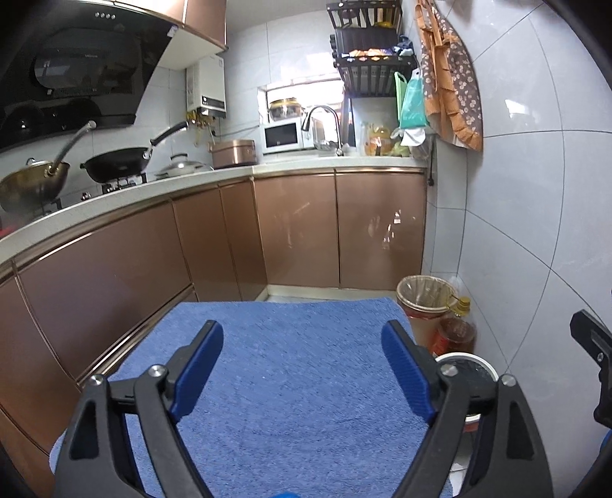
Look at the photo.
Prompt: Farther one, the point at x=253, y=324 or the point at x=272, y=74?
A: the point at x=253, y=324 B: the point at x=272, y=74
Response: B

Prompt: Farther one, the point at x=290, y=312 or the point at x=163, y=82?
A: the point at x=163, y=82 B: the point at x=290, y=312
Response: A

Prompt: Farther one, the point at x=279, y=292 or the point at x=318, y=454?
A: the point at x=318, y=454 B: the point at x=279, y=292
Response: B

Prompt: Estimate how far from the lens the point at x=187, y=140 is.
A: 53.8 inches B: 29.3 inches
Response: A

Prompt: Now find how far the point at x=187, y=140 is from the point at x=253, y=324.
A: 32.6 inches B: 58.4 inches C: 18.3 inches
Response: B

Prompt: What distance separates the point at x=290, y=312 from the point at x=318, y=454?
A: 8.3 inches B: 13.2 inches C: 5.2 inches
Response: B

